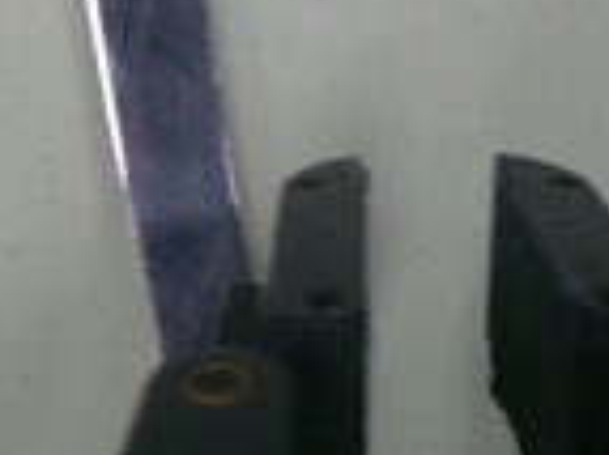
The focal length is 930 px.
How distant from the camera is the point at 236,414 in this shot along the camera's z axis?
0.07 meters

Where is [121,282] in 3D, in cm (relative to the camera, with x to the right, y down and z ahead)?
(-2.5, 0.7, 12.9)

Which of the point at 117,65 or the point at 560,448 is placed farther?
the point at 117,65

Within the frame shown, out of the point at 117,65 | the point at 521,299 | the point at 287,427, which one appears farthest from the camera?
the point at 117,65

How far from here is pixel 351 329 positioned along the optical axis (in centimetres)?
7.7

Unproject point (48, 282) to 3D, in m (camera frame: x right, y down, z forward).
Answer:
(-0.034, 0.007, 0.128)

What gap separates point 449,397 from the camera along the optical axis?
0.13 metres

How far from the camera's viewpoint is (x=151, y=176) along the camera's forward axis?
128 mm

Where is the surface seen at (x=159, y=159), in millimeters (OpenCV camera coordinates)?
(-20, -10, 128)

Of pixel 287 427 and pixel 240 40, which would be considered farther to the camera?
pixel 240 40

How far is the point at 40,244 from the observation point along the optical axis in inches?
5.05

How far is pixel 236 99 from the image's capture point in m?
0.13

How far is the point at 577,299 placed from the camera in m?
0.08

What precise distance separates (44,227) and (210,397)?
2.60 inches

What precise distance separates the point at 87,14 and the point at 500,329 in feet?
0.24

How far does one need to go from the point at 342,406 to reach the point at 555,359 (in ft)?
0.06

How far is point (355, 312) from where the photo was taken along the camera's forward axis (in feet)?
0.25

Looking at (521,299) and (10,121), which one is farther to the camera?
(10,121)

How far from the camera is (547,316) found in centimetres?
8.3

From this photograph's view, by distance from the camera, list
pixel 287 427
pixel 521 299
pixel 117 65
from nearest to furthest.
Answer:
pixel 287 427, pixel 521 299, pixel 117 65

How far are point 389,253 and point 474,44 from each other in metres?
0.04

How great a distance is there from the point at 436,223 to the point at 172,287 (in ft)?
0.13

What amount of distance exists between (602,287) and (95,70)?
8.1cm
